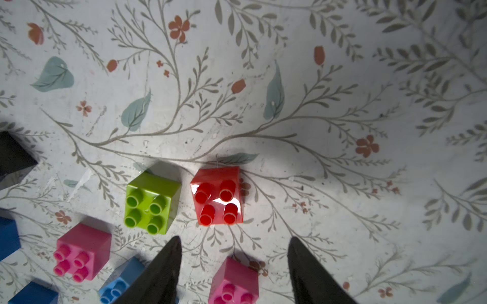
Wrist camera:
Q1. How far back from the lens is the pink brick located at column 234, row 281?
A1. Around 13.5 cm

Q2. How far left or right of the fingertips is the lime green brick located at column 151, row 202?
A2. Left 6.0 cm

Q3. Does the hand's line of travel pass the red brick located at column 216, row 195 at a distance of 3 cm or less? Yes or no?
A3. Yes

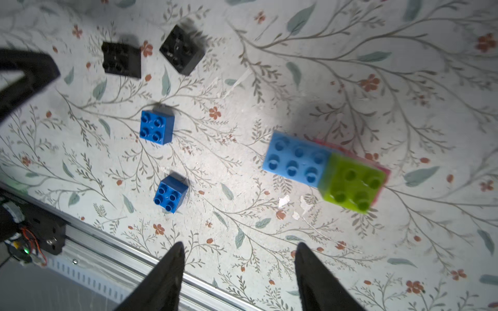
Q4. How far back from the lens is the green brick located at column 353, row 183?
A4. Around 12.1 cm

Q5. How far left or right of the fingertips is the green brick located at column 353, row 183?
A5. Right 7.7 cm

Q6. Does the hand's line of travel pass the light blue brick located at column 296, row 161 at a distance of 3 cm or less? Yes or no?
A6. No

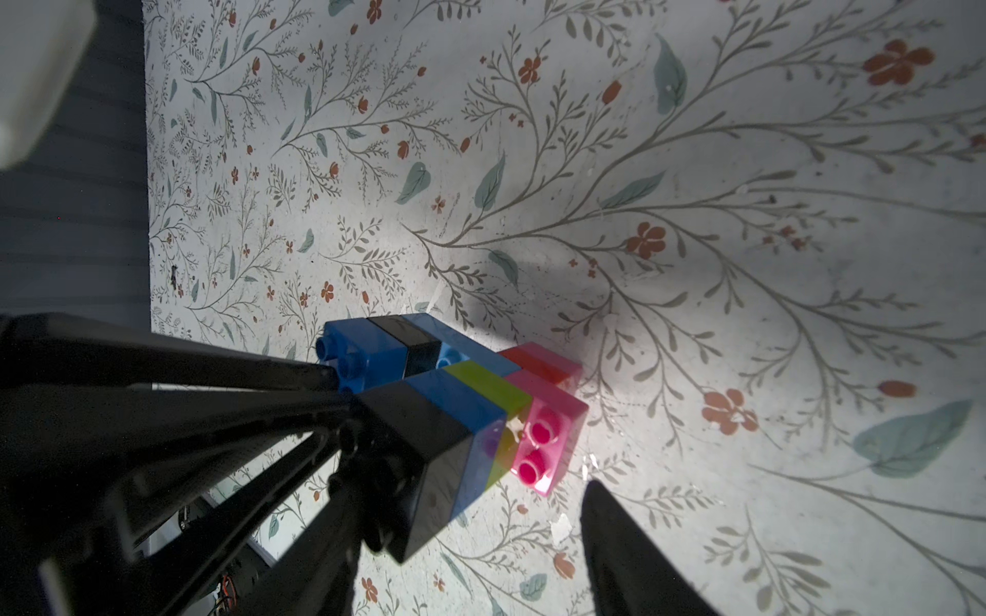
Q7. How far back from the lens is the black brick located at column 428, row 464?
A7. Around 8.3 cm

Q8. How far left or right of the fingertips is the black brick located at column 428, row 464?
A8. Left 1.3 cm

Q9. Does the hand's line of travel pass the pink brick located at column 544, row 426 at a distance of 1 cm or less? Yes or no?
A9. No

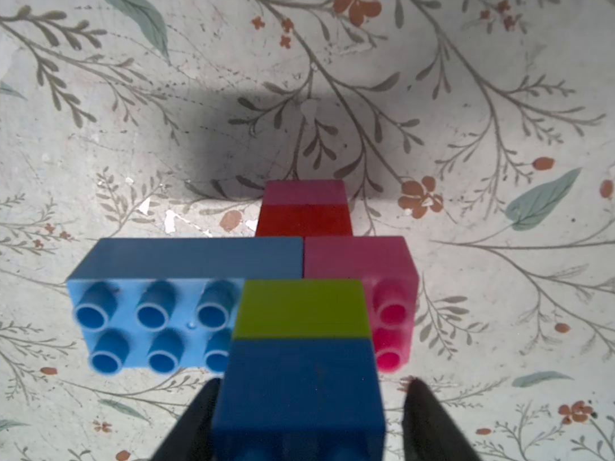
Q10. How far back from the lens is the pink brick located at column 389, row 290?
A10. Around 10.2 cm

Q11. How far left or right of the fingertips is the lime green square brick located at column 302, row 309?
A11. Left 0.5 cm

